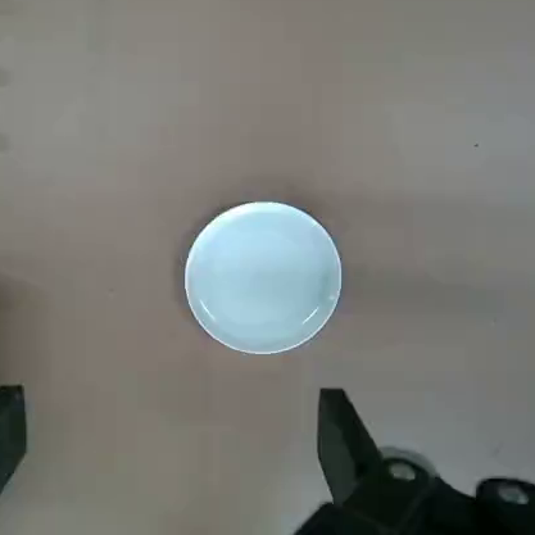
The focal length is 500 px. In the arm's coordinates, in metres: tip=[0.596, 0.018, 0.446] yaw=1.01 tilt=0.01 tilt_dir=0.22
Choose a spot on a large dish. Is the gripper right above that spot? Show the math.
Large dish: at (262, 279)
Where the gripper would land: (197, 226)
Offset right in the picture ≈ 0.078 m
Offset up in the picture ≈ -0.062 m
Picture right, in the arm's axes = (cos(yaw), sin(yaw)) = (cos(1.01), sin(1.01)) = (0.532, 0.847)
Picture up, in the arm's axes = (-sin(yaw), cos(yaw)) = (-0.847, 0.532)
Move = offset right × picture right + offset up × picture up = 0.078 × (0.532, 0.847) + (-0.062) × (-0.847, 0.532) = (0.094, 0.033) m
Goal = tip + move = (0.596, 0.018) + (0.094, 0.033) = (0.690, 0.051) m
Length of the move = √(0.094² + 0.033²) = 0.100 m
Lined up (within 0.02 m)? 0.100 ≥ 0.02, so no
